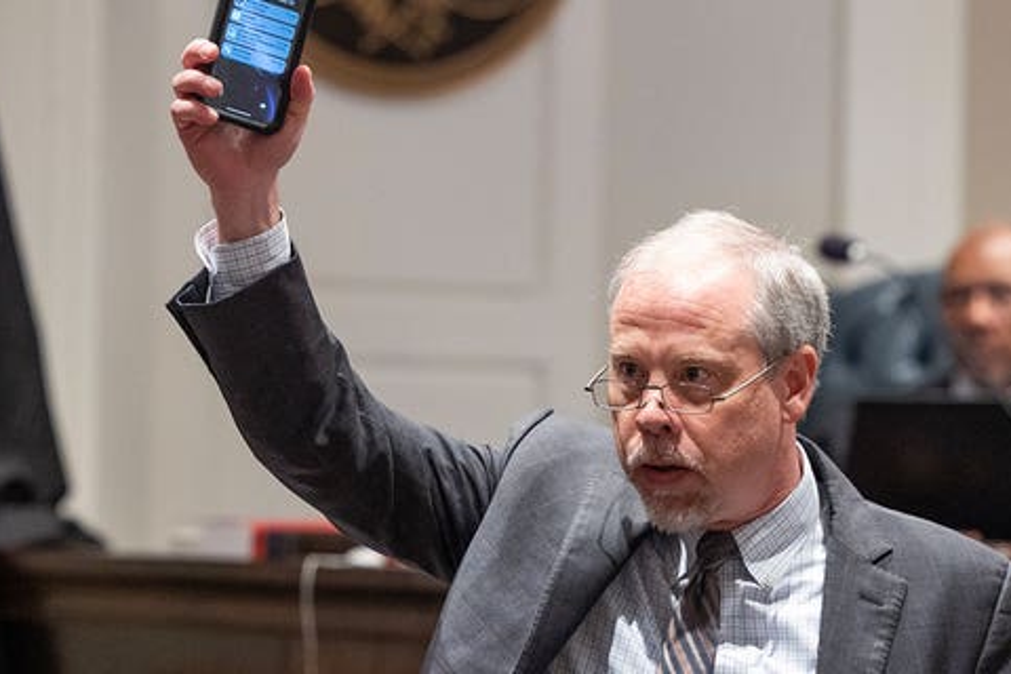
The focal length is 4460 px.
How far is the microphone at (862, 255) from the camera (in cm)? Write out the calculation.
Opposite edges: (816, 243), (913, 295)
Real size parallel to the image plane ≈ 25.1 cm
Size in the image = √((913 - 816)² + (295 - 243)²) = 110 px
Depth = focal length · real size / size in the image = 4460 · 25.1 / 110 = 1017.7 cm
